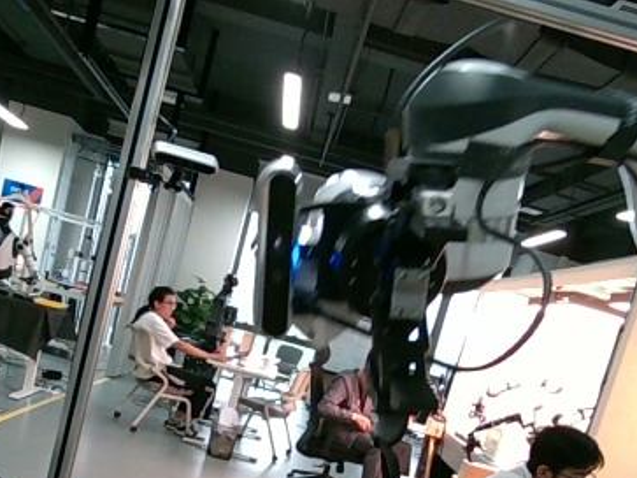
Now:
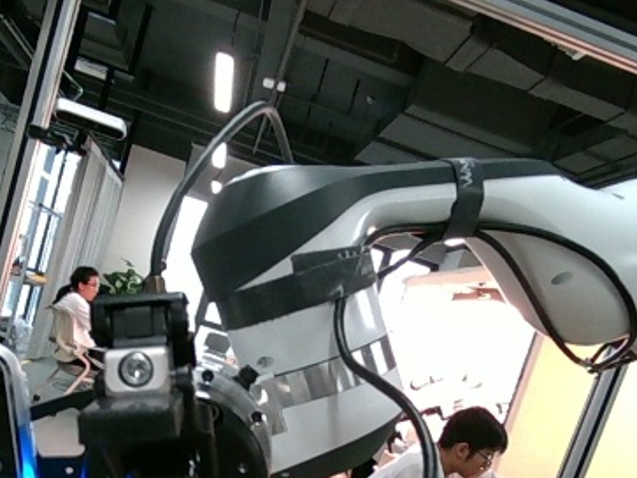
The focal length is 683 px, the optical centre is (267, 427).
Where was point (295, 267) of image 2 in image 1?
moved
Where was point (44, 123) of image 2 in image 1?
[142, 165]
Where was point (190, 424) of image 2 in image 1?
moved
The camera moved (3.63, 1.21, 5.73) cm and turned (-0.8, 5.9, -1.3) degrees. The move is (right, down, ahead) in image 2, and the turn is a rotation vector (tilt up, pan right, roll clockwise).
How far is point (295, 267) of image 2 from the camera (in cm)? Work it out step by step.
In image 1: it moved, so can't triangulate
Depth by eye ≈ 37.9 cm
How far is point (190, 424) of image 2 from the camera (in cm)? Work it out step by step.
In image 1: it moved, so can't triangulate
Depth by eye ≈ 21.0 cm
